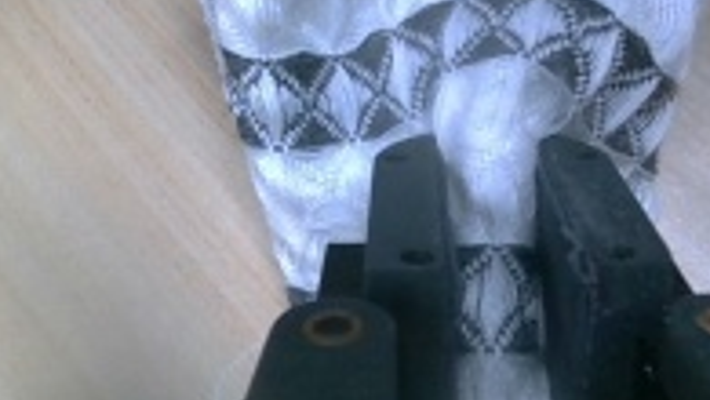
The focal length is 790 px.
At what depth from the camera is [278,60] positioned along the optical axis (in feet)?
0.33

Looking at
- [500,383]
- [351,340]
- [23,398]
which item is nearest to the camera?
[351,340]

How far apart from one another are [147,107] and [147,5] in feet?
0.07

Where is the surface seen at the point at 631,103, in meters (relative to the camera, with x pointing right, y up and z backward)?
(0.035, 0.012, -0.096)

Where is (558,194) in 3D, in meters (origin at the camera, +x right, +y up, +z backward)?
(0.022, 0.001, -0.084)

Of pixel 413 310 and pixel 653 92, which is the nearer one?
pixel 413 310

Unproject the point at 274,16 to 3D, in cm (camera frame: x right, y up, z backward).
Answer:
(-1.0, 2.3, -9.7)

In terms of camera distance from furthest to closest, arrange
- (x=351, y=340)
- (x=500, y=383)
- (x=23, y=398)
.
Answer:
1. (x=23, y=398)
2. (x=500, y=383)
3. (x=351, y=340)

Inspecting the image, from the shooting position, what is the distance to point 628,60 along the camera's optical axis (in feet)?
0.31

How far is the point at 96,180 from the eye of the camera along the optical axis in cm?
13.9

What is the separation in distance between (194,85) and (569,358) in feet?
0.28

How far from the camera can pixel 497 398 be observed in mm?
89

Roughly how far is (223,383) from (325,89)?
0.170 ft

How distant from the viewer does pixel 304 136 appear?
0.329ft

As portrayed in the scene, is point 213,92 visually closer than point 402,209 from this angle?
No

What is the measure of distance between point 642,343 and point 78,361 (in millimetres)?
91

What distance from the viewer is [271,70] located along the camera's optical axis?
10.0cm

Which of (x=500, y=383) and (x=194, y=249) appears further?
(x=194, y=249)

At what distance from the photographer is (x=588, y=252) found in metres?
0.07

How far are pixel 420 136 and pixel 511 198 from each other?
1.4 centimetres

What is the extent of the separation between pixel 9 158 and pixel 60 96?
0.01 meters

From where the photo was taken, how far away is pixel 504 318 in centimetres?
9.0

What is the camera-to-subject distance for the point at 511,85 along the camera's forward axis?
94mm
